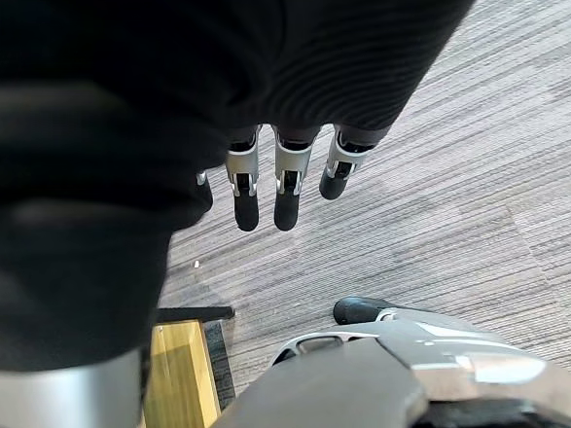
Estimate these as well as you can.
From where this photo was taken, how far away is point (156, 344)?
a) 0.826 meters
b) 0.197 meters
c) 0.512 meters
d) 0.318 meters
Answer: c
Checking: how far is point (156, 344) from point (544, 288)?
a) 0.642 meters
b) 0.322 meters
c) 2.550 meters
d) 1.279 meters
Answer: a
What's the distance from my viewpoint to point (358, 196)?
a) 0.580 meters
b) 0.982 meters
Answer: a
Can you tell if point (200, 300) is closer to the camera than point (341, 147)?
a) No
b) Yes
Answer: a
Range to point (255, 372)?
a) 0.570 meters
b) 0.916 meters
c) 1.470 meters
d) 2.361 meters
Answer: a
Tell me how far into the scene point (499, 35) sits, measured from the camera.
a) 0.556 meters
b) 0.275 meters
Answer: a
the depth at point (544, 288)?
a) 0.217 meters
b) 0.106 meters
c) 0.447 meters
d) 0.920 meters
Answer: c
